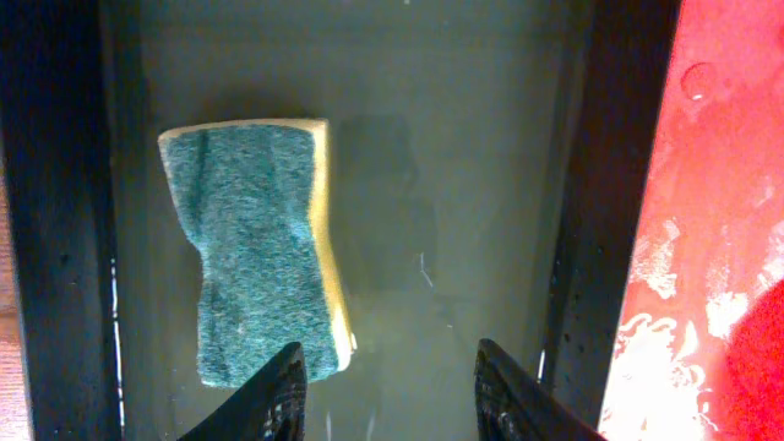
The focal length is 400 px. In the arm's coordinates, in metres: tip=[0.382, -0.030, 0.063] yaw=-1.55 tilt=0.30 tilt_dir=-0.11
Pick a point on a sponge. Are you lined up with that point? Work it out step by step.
Sponge: at (246, 167)
Spot straight below the gripper: (384, 277)
Error right in the image ≈ -0.045 m
Error up in the image ≈ 0.045 m
Image right, in the arm's axes = (cos(yaw), sin(yaw)) = (cos(-1.55), sin(-1.55)) = (0.021, -1.000)
Image up, in the arm's axes = (-sin(yaw), cos(yaw)) = (1.000, 0.021)
Move = error right × image right + error up × image up = -0.045 × (0.021, -1.000) + 0.045 × (1.000, 0.021) = (0.044, 0.046) m
Target = tip + move = (0.382, -0.030) + (0.044, 0.046) = (0.426, 0.016) m
Length of the move = √(0.044² + 0.046²) = 0.064 m
Lined up (within 0.02 m)? 0.064 ≥ 0.02, so no
